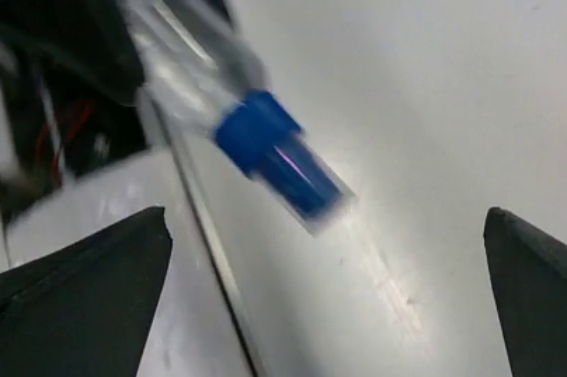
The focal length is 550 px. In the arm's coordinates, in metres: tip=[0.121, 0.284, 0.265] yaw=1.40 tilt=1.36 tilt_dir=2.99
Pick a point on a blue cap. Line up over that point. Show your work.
Blue cap: pixel (257, 135)
Going straight down, the gripper lands at: (370, 356)
Error right in the picture ≈ -0.018 m
Error up in the picture ≈ 0.023 m
Picture right, in the arm's axes = (cos(yaw), sin(yaw)) = (cos(1.40), sin(1.40)) = (0.170, 0.985)
Picture up, in the arm's axes = (-sin(yaw), cos(yaw)) = (-0.985, 0.170)
Move = error right × picture right + error up × picture up = -0.018 × (0.170, 0.985) + 0.023 × (-0.985, 0.170) = (-0.026, -0.014) m
Goal = tip + move = (0.121, 0.284) + (-0.026, -0.014) = (0.095, 0.270) m
Distance to move = √((-0.026)² + (-0.014)²) = 0.030 m
Lined up before the move (within 0.02 m)? 0.030 ≥ 0.02, so no
